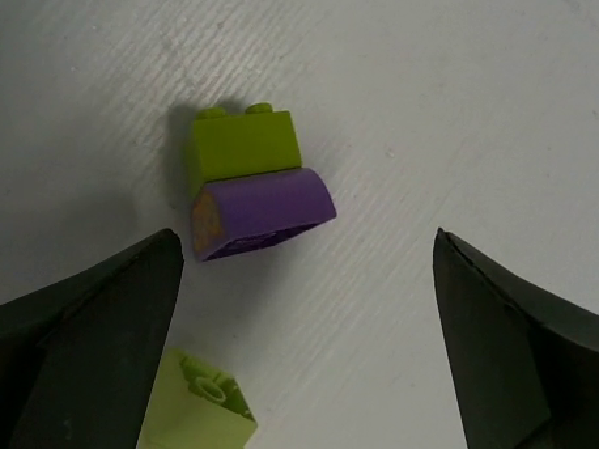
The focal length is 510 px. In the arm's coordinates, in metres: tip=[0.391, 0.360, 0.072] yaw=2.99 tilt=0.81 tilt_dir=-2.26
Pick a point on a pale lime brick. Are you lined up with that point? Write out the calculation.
Pale lime brick: at (202, 435)
Going straight down, the gripper lands at: (294, 235)
Offset right in the picture ≈ -0.028 m
Offset up in the picture ≈ -0.070 m
Picture right, in the arm's axes = (cos(yaw), sin(yaw)) = (cos(2.99), sin(2.99)) = (-0.989, 0.151)
Picture up, in the arm's axes = (-sin(yaw), cos(yaw)) = (-0.151, -0.989)
Move = offset right × picture right + offset up × picture up = -0.028 × (-0.989, 0.151) + (-0.070) × (-0.151, -0.989) = (0.038, 0.065) m
Goal = tip + move = (0.391, 0.360) + (0.038, 0.065) = (0.429, 0.425) m
Distance to move = √(0.038² + 0.065²) = 0.075 m
Lined up (within 0.02 m)? 0.075 ≥ 0.02, so no
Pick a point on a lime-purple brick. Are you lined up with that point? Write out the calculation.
Lime-purple brick: at (251, 186)
Going straight down, the gripper lands at: (294, 235)
Offset right in the picture ≈ -0.014 m
Offset up in the picture ≈ 0.017 m
Picture right, in the arm's axes = (cos(yaw), sin(yaw)) = (cos(2.99), sin(2.99)) = (-0.989, 0.151)
Picture up, in the arm's axes = (-sin(yaw), cos(yaw)) = (-0.151, -0.989)
Move = offset right × picture right + offset up × picture up = -0.014 × (-0.989, 0.151) + 0.017 × (-0.151, -0.989) = (0.011, -0.019) m
Goal = tip + move = (0.391, 0.360) + (0.011, -0.019) = (0.402, 0.341) m
Distance to move = √(0.011² + (-0.019)²) = 0.022 m
Lined up (within 0.02 m)? 0.022 ≥ 0.02, so no
